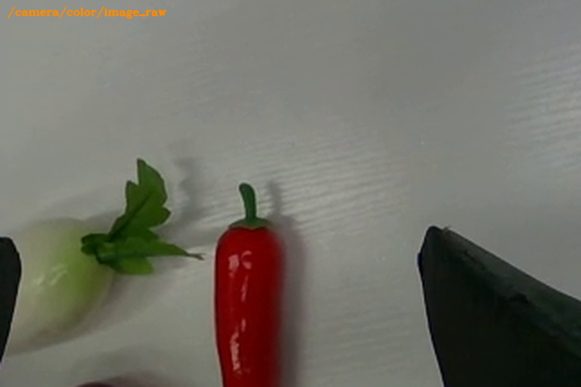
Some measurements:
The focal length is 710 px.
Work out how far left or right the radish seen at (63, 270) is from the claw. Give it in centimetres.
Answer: left by 8.0
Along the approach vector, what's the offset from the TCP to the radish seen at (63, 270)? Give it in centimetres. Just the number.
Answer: 9.4
